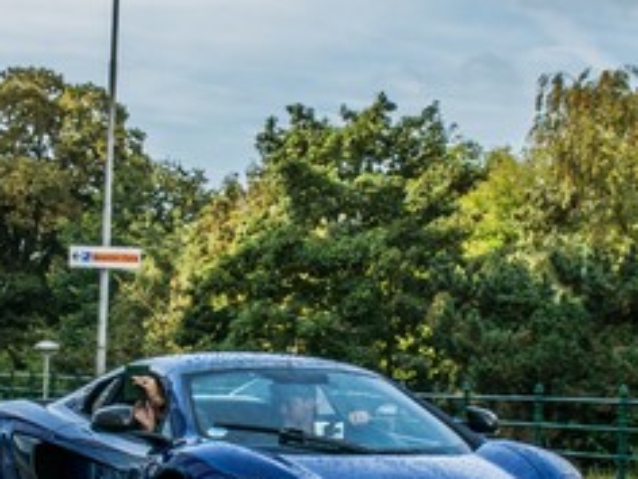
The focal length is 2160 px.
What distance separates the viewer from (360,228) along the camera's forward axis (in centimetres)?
5538

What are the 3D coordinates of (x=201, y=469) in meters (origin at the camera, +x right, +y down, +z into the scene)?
(-0.52, 1.03, 9.65)

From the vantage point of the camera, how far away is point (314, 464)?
970 centimetres

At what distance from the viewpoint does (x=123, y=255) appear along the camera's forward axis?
116 feet

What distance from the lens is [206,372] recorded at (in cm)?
1075

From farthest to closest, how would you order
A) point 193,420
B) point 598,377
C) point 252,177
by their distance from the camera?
point 252,177, point 598,377, point 193,420

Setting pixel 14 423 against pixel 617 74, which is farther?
pixel 617 74

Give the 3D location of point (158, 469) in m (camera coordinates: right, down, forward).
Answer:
(-0.74, 1.06, 9.94)

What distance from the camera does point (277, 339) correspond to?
5313 centimetres

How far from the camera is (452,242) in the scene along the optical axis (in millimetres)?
55127

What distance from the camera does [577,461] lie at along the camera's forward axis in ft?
92.7

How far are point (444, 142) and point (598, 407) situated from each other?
28360 mm

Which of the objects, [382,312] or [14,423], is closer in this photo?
[14,423]

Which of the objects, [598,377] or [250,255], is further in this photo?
[250,255]

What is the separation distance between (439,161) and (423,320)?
5552 mm

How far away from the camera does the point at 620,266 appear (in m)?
32.6

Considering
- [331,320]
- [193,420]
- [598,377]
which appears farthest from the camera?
[331,320]

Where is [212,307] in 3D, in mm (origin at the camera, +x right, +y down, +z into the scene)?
(-2742, 1734, 55748)

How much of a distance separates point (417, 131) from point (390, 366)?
31.4 feet

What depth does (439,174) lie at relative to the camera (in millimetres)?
55604

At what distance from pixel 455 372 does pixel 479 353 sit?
2408 mm

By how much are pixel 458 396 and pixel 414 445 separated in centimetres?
1955

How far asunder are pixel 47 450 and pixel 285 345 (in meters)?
41.7
